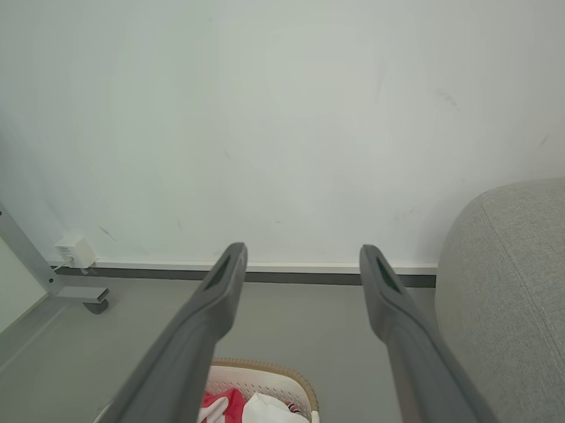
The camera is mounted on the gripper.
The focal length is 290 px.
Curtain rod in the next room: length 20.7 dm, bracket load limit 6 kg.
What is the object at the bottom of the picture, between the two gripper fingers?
A basket with cloth items inside
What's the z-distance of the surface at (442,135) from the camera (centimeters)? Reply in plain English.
Looks like 49.2cm.
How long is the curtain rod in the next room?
20.7 dm
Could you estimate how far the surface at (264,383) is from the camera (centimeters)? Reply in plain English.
Roughly 43.5cm.
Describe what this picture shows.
Two gripper fingers point toward a white wall and grey floor, with a basket of red and white cloth below, a grey upholstered piece on the right, and a metal frame leg and a white wall box on the left.
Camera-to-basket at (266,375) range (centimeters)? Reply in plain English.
Its depth is about 42.7cm.
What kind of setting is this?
It is an indoor room with a grey floor and a plain white wall.
